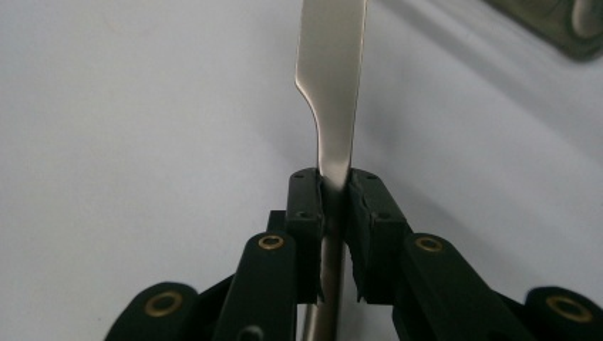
**Question:** Quick one: depth of the point at (303, 296)? (in inches)
**Answer:** The camera is 3.0 in from the point at (303, 296).

**Question:** Any idea how far the point at (303, 296) is from the point at (59, 303)? (in inches)
**Answer:** 5.0 in

**Question:** Give me the depth of the point at (602, 112). (in inches)
**Answer:** It's 4.8 in away.

**Question:** How far is the point at (602, 112) to the point at (396, 118)? (in inches)
**Answer:** Estimated: 3.1 in.

**Question:** Work out how far the point at (396, 118) is from the camera's viewpoint. (in inches)
**Answer:** It's roughly 5.3 in from the lens.

**Question:** I'm wondering how far the point at (147, 124) is from the point at (337, 269). (in inches)
**Answer:** Just about 4.4 in.

